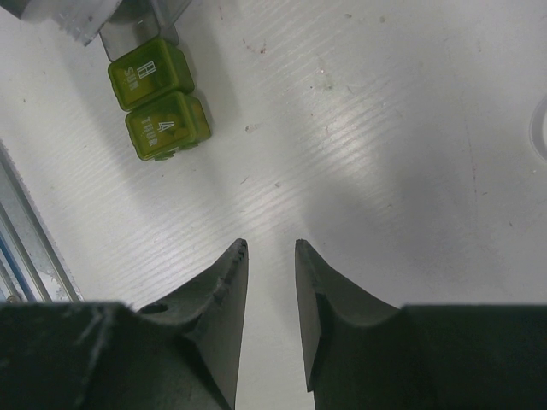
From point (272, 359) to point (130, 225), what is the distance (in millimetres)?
131

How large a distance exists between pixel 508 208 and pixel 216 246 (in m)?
0.160

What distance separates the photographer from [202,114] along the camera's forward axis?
19.2 cm

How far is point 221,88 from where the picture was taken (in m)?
0.193

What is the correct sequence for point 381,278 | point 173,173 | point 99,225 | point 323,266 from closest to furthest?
point 323,266
point 381,278
point 173,173
point 99,225

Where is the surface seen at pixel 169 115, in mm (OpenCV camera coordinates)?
(-57, -50, 179)

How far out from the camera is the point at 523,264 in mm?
158

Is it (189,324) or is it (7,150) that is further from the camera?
(7,150)

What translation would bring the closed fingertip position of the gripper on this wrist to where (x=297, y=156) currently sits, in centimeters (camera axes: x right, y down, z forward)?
(1.4, -4.6, 3.6)

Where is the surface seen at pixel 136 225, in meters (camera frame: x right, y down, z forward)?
(-0.096, 0.013, 0.229)

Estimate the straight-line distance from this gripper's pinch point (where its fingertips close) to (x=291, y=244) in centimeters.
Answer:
4.7

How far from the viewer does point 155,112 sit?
18.2 cm

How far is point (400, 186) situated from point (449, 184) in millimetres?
23

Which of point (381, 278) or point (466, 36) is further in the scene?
point (381, 278)

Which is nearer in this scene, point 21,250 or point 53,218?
point 53,218

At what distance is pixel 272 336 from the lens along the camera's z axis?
0.209 m

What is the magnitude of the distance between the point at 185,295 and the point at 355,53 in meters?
0.144

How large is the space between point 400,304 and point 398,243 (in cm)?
3.4

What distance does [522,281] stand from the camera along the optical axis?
0.159 meters

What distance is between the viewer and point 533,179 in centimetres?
15.1

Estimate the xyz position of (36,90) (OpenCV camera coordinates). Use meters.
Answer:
(-0.172, -0.085, 0.238)

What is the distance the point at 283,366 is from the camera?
0.210 m

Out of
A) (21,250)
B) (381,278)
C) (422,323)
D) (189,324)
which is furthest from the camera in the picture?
(21,250)

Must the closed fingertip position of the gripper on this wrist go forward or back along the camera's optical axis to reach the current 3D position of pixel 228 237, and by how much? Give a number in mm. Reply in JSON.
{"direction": "forward", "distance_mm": 58}

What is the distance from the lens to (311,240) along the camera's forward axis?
0.191 meters

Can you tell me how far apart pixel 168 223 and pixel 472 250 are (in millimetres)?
178

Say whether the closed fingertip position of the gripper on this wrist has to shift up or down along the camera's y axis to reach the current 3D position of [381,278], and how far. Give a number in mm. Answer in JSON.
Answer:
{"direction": "down", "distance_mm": 21}
